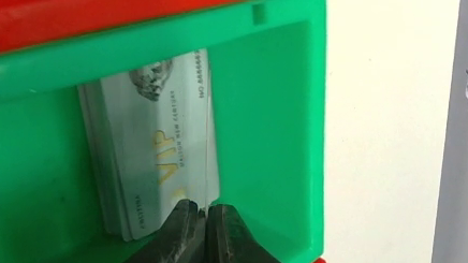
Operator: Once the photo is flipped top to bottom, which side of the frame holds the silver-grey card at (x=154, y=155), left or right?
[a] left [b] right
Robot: a
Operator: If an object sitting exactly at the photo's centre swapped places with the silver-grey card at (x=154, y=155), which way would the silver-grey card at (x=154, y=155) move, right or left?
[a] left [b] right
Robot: b
